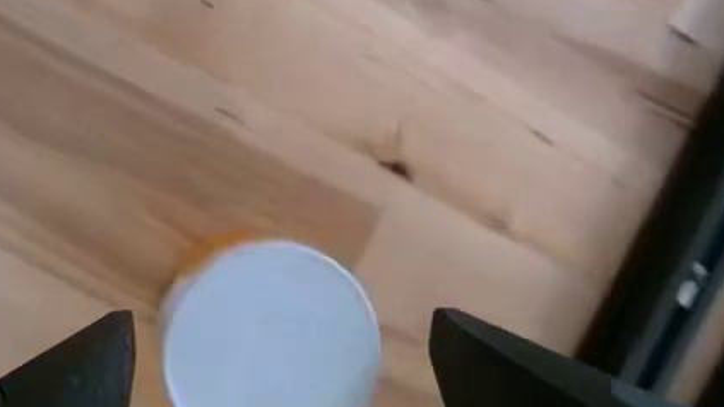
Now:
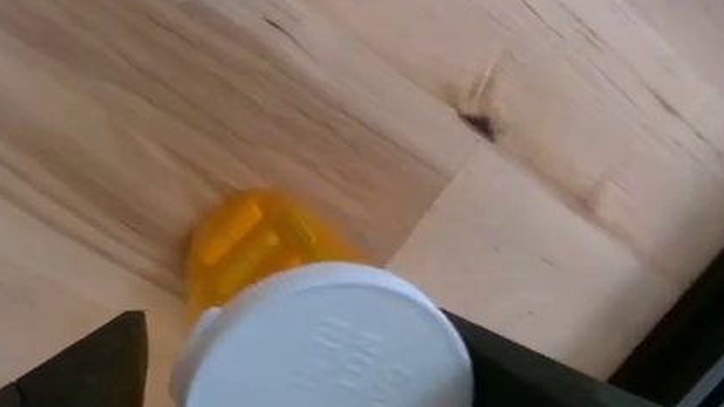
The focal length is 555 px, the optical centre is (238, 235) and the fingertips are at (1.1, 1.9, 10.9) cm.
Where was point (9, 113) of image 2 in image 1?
[30, 196]
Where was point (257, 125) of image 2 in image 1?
[218, 186]
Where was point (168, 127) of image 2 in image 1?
[148, 193]
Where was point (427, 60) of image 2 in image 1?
[344, 124]
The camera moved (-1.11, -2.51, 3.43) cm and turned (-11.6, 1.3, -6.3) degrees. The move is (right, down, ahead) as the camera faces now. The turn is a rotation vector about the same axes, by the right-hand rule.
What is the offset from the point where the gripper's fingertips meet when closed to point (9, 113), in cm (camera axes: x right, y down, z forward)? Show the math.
Match in image 1: (30, 196)
Lens distortion: small
Corrected for the turn = (30, 196) rotated by (11.6, -1.3, 6.3) degrees = (19, 54)
Parallax in y = 54 - 113 = -59 px
Pixels from centre = 54 - 235 = -181 px
Depth = (focal length * move down - pixels from centre * move ahead) / parallax = (555 * (-2.51) - (-181) * 3.43) / (-59) = (-1393.05 - (-620.83)) / (-59) = -772.22 / (-59) = 13.1 cm
Right of the camera = (x - centre x) * depth / focal length = (9 - 238) * 13.1 / 555 = -5.4 cm
Down from the camera = (y - centre y) * depth / focal length = (113 - 235) * 13.1 / 555 = -2.9 cm
From the fingertips = (right, down, depth) - fingertips = (-5.4, -2.9, 13.1) - (1.1, 1.9, 10.9) = (-6.5, -4.8, 2.2) cm
If I closed now, would that point be between the fingertips? no
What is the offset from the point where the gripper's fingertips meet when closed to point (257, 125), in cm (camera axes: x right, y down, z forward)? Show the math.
Match in image 1: (218, 186)
Lens distortion: small
Corrected for the turn = (218, 186) rotated by (11.6, -1.3, 6.3) degrees = (216, 66)
Parallax in y = 66 - 125 = -59 px
Pixels from centre = 66 - 235 = -169 px
Depth = (focal length * move down - pixels from centre * move ahead) / parallax = (555 * (-2.51) - (-169) * 3.43) / (-59) = (-1393.05 - (-579.67)) / (-59) = -813.38 / (-59) = 13.8 cm
Right of the camera = (x - centre x) * depth / focal length = (257 - 238) * 13.8 / 555 = 0.5 cm
Down from the camera = (y - centre y) * depth / focal length = (125 - 235) * 13.8 / 555 = -2.7 cm
From the fingertips = (right, down, depth) - fingertips = (0.5, -2.7, 13.8) - (1.1, 1.9, 10.9) = (-0.6, -4.6, 2.9) cm
If I closed now, would that point be between the fingertips? no
